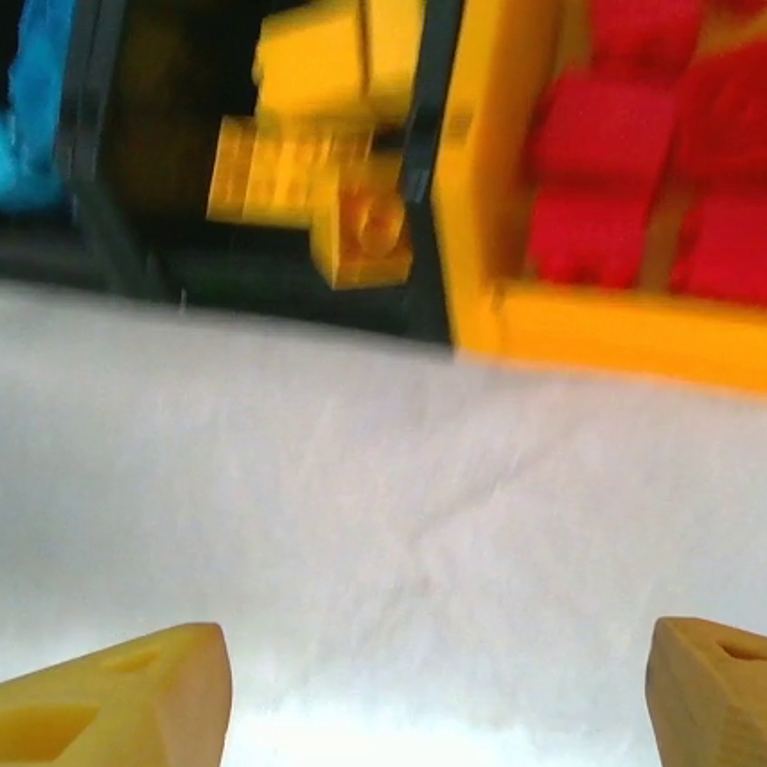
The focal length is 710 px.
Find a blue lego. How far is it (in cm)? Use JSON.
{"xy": [8, 148], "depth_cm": 29.0}
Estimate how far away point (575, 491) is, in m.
0.247
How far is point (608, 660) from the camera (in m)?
0.241
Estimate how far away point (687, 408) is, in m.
0.237
